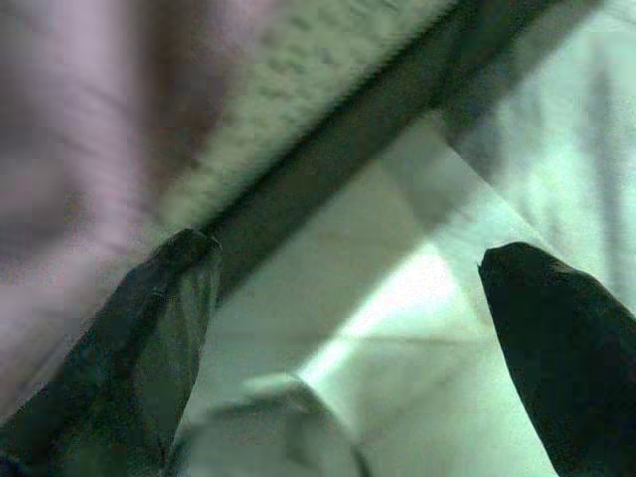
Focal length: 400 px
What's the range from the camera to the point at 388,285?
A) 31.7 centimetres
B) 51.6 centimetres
B
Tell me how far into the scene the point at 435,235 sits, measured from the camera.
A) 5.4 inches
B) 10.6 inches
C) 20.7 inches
C
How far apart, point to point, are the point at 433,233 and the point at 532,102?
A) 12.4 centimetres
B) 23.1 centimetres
B
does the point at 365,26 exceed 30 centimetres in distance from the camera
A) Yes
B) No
B
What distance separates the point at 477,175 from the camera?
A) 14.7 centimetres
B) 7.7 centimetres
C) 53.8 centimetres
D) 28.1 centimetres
C
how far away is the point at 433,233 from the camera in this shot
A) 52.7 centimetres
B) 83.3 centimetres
A
